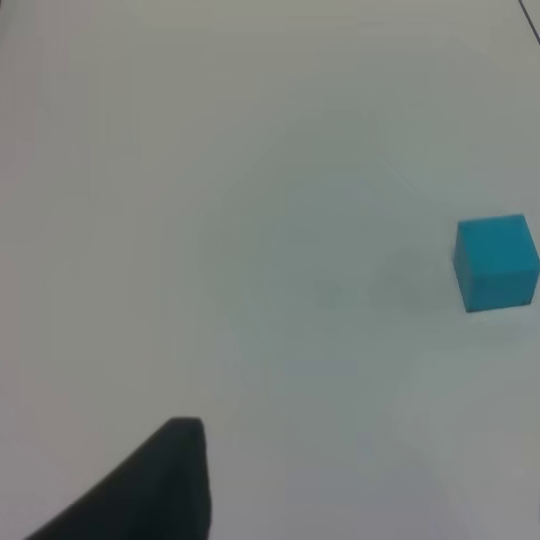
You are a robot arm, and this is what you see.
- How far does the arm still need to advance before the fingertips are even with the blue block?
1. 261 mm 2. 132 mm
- 1
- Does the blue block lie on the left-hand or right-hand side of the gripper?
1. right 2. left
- 1
